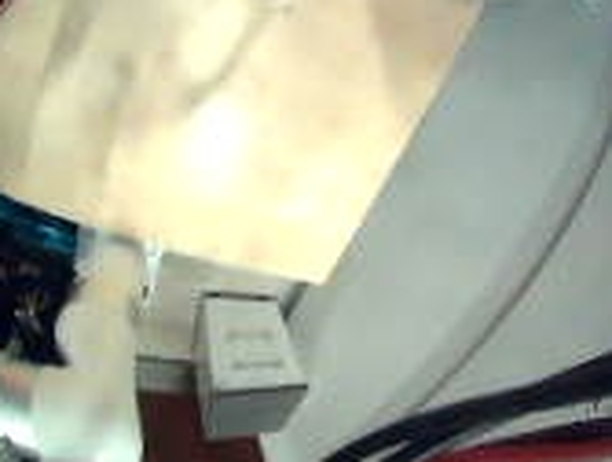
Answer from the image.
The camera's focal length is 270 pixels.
> Identify whichever of the surface at (89,166) and the surface at (445,357) lies farther from the camera. Answer in a sentence.
I'd go with the surface at (445,357).
> Roughly how much farther back than the surface at (291,71) is the surface at (437,251)? Tell me briefly.
Estimated 0.481 metres.
> At what distance from the camera does the surface at (580,306) appear? Tell me briefly.
Estimated at 0.430 metres.
> Judging from the image, how far is the surface at (291,71) from the surface at (437,251)? Tell me briefly.
About 0.694 metres.
> From the surface at (320,408), how far is the surface at (316,148)? Answer in a sentence.
I get 1.148 metres.
> Which of the surface at (320,408) and the surface at (316,148) is at the front, depth-wise? Tell me briefly.
Going with the surface at (316,148).
